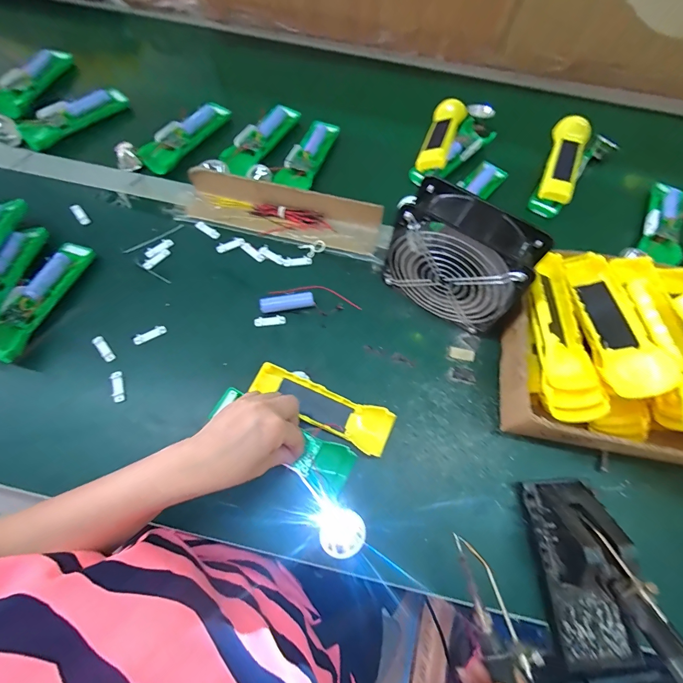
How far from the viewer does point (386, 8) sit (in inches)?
26.05

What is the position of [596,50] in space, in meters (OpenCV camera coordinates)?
(0.467, -0.531, 0.664)

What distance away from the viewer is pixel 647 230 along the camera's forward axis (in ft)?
1.78

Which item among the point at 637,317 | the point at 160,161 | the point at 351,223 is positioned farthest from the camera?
the point at 160,161

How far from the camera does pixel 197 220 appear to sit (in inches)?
20.78

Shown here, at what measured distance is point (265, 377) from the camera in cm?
42.9

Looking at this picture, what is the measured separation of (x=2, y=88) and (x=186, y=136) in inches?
13.68

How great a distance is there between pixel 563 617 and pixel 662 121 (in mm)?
845

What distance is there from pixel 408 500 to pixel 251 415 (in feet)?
0.66

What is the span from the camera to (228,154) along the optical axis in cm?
55.8

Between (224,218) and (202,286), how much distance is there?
0.363ft

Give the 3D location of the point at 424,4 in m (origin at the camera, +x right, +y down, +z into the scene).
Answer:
(0.149, -0.607, 0.655)

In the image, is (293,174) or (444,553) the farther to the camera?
(293,174)

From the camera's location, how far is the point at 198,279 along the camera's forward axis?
0.49 meters

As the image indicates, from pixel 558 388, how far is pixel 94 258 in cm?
58.6

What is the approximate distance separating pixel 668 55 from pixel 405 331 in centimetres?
72.7

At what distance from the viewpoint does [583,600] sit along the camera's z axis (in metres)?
0.36

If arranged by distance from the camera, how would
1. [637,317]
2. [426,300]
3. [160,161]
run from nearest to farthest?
[637,317], [426,300], [160,161]

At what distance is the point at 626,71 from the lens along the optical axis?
2.238ft

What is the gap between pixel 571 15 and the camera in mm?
626

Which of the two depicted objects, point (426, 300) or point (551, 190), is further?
point (551, 190)

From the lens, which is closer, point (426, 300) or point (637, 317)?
point (637, 317)

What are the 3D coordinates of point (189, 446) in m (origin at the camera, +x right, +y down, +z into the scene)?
(-0.127, 0.088, 0.304)
